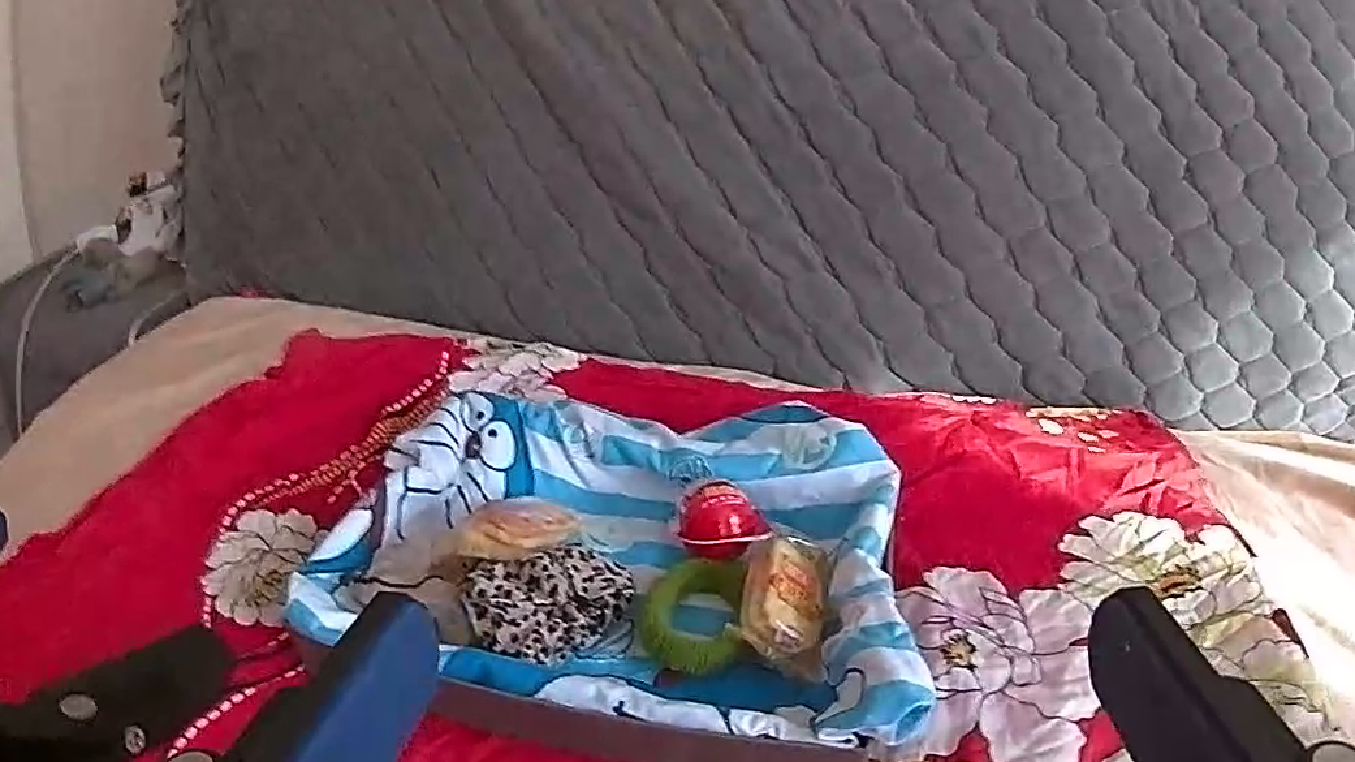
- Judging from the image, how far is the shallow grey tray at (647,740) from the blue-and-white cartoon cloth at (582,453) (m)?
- Approx. 0.237 meters
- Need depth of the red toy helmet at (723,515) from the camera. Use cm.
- Approx. 45.3 centimeters
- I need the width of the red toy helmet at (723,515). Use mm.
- Approx. 46 millimeters
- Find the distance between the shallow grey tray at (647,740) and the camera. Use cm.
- Approx. 33.3 centimeters
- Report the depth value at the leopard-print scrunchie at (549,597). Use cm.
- Approx. 37.9 centimeters
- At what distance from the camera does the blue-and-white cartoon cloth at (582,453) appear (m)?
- Approx. 0.530 meters
